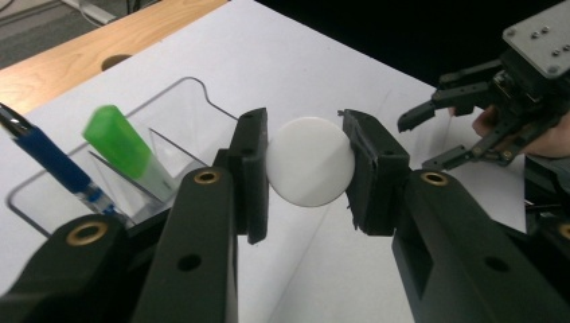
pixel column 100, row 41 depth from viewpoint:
39.6 cm
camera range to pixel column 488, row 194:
33.8 cm
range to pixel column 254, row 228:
9.1 cm
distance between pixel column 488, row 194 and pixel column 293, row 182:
33.5 cm
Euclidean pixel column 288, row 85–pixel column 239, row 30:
13.5 cm
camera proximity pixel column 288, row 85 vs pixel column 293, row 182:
pixel column 293, row 182
